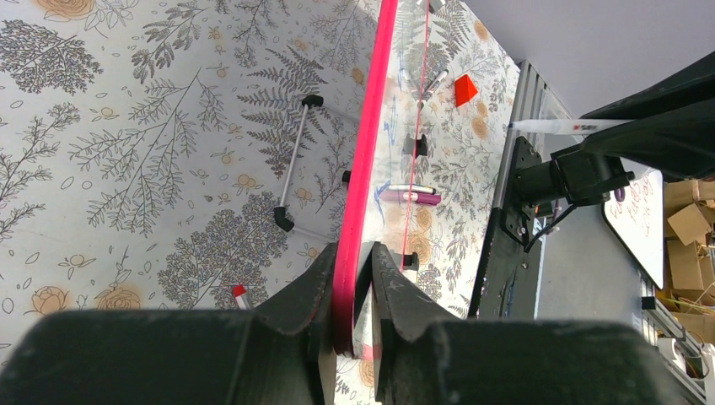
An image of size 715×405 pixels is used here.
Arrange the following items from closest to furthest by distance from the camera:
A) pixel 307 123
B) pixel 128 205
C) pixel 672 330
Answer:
pixel 128 205
pixel 307 123
pixel 672 330

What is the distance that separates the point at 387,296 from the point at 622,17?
2.620 ft

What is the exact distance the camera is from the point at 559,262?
0.630 metres

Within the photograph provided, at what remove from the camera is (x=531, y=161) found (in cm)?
63.9

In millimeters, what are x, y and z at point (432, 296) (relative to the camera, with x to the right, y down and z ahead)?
(89, 109, 440)

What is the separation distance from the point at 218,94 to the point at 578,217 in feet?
2.280

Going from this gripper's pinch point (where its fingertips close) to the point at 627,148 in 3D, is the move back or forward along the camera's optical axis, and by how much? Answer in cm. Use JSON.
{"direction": "forward", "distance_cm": 8.7}

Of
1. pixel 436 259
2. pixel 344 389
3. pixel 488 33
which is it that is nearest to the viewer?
pixel 344 389

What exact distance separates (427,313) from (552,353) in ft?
0.160

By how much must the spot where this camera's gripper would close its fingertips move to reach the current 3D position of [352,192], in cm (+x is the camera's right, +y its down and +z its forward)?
(0.0, -2.3, -4.1)

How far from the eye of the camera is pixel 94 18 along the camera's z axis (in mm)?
295

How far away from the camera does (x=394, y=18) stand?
0.436ft

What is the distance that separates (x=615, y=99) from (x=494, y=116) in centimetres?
34.5

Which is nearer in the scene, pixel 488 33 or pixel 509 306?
pixel 509 306

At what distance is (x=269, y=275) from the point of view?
0.330 metres

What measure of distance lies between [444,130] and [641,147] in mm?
315

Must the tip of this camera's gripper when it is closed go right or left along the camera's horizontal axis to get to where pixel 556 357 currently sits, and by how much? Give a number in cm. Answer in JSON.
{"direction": "right", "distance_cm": 2.0}

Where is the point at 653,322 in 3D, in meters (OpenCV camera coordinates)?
(0.670, 0.264, 0.814)

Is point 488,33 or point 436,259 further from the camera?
point 488,33

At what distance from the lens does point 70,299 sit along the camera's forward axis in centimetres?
24.5

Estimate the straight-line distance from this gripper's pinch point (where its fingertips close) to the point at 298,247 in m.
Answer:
0.213

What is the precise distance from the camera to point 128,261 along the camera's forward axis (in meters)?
0.270

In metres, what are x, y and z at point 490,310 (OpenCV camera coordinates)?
(0.180, 0.142, 0.495)

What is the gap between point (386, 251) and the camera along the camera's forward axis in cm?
13.2

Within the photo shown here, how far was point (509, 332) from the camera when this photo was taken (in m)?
0.033

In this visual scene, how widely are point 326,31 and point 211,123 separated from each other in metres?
0.201

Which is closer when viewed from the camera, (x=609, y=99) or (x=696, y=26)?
(x=696, y=26)
